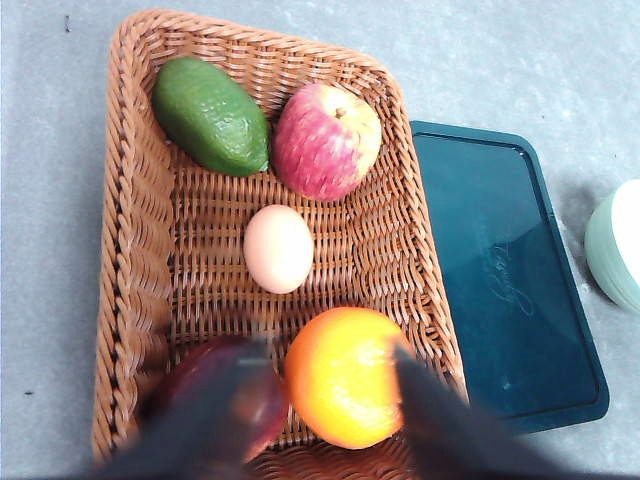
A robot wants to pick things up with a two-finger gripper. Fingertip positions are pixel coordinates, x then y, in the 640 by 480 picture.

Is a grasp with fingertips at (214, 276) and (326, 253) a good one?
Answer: Yes

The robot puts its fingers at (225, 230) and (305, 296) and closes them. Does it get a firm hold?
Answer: Yes

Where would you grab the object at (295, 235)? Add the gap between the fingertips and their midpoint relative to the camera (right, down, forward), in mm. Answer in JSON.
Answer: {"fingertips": [[222, 250], [316, 262]], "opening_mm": 65, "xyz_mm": [-41, 12, 302]}

